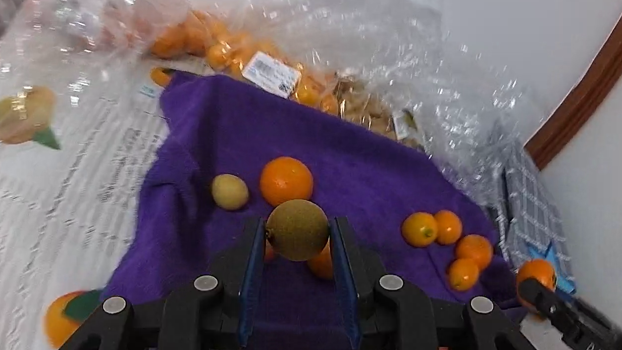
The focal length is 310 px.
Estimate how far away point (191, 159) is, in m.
0.167
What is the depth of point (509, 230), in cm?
32.9
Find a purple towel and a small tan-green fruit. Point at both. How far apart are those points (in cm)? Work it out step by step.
Purple towel: pixel (226, 124), depth ≈ 25.3 cm
Small tan-green fruit: pixel (297, 227), depth ≈ 11.5 cm
Difference in the image plane ≈ 7.8 cm
Depth difference = 25.3 - 11.5 = 13.8 cm
Straight-line distance = √(difference in the image plane² + depth difference²) = √(7.8² + 13.8²) = 15.9 cm
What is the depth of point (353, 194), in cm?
27.9
